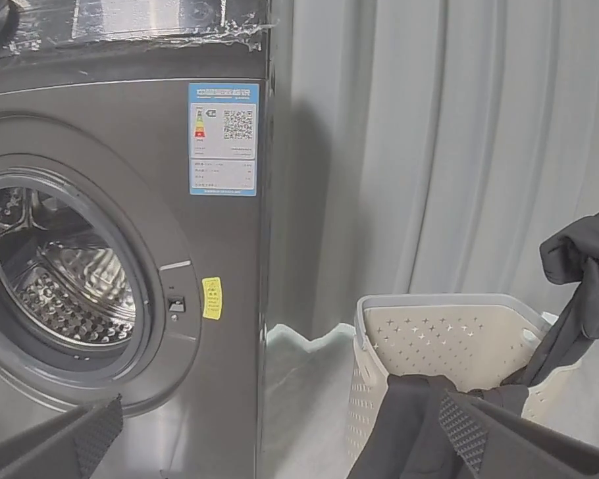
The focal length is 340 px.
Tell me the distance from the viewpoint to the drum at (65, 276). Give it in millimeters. 665mm
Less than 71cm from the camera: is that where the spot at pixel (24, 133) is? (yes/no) yes
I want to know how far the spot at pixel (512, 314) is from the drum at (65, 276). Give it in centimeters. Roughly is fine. 99cm
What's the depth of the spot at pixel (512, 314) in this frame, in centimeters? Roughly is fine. 67cm
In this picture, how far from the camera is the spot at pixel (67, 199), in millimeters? 331mm
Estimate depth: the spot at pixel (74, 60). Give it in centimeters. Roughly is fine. 27cm
